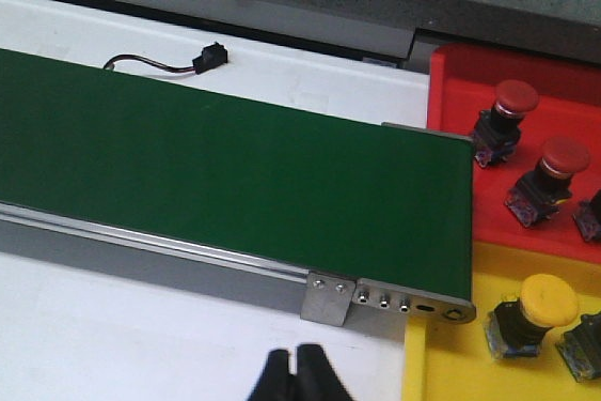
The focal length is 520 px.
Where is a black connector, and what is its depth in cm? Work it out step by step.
Position in the image: (215, 56)
Opposite edges: (193, 64), (227, 50)
Size in the image = sqrt((227 - 193)^2 + (64 - 50)^2) = 37 px
Real size: about 3.9 cm
Depth = focal length * real size / size in the image = 520 * 3.9 / 37 = 54.8 cm
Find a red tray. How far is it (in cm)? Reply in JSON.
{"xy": [587, 104], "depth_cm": 56.6}
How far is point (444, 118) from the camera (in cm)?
54.2
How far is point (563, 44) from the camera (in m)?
0.512
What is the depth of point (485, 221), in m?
0.470
